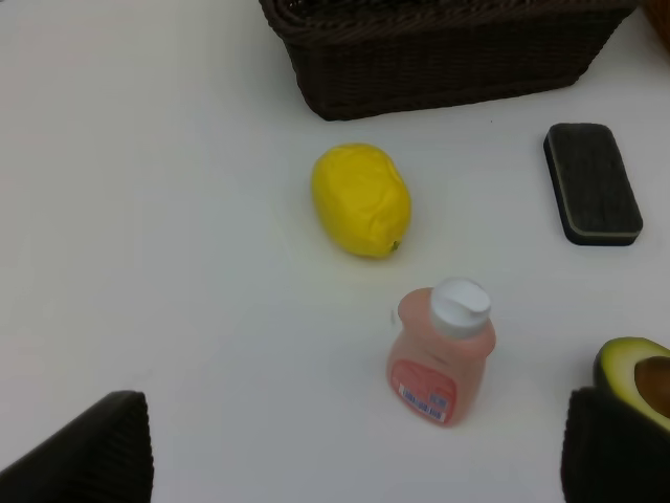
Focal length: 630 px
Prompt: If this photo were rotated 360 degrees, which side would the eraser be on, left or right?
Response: right

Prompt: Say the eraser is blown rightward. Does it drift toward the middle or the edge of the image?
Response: the edge

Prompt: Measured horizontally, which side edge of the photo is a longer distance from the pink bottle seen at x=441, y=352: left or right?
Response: left

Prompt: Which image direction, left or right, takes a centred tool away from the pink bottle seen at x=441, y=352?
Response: left

